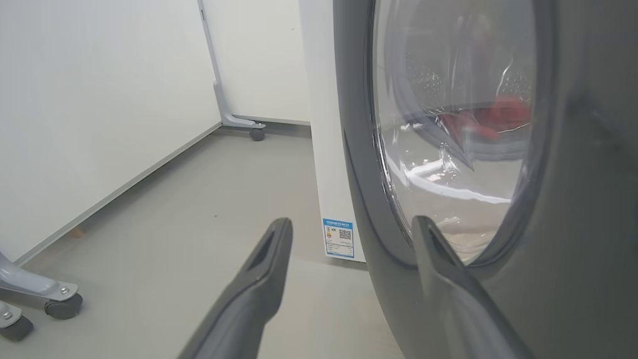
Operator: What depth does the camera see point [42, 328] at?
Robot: 59.8 centimeters
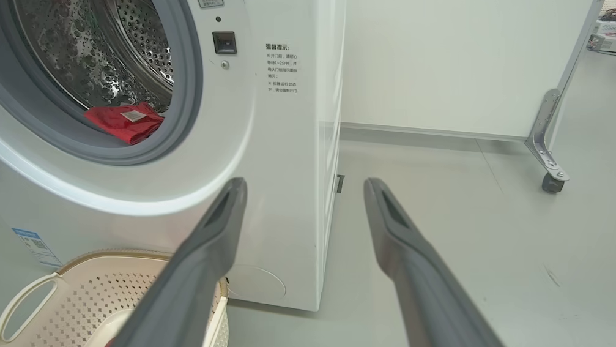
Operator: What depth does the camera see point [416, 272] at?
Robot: 7.2 centimeters
